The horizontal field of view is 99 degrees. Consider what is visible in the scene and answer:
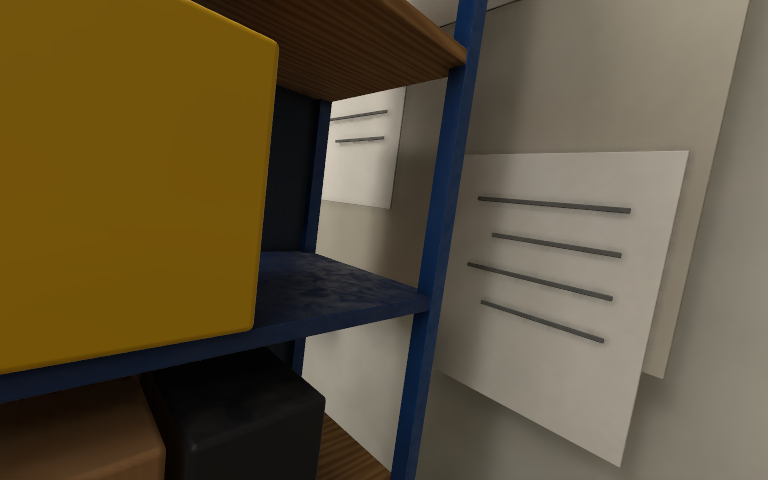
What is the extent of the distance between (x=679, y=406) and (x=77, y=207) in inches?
40.96

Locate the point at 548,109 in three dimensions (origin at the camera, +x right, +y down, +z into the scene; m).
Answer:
(0.344, -0.273, 0.692)

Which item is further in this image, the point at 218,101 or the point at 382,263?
the point at 382,263

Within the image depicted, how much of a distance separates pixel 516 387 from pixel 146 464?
2.192 ft

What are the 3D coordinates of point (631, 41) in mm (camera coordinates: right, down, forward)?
(445, -357, 595)

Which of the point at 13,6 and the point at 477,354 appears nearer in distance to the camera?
the point at 13,6

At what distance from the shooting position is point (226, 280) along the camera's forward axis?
1.073ft

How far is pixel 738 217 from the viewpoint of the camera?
2.129 ft

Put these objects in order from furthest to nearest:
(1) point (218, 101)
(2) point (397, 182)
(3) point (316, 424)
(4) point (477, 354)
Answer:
(2) point (397, 182), (4) point (477, 354), (3) point (316, 424), (1) point (218, 101)

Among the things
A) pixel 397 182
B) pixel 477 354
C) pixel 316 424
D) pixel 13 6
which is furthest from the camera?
pixel 397 182

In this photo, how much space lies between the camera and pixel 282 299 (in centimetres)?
47.9

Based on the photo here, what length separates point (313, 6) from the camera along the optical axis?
44.6 cm

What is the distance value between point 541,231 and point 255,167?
0.587m

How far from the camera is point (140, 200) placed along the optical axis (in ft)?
0.880

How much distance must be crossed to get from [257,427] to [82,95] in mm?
342

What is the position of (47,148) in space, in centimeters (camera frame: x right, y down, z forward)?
(-23.1, -6.3, 22.7)

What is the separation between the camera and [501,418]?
0.977 metres

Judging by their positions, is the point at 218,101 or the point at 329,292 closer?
the point at 218,101

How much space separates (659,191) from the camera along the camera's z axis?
56.0cm

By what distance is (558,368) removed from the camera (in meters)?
0.665

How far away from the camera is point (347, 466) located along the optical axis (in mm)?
699

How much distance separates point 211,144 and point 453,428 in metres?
1.129

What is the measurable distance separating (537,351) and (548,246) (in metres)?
0.221
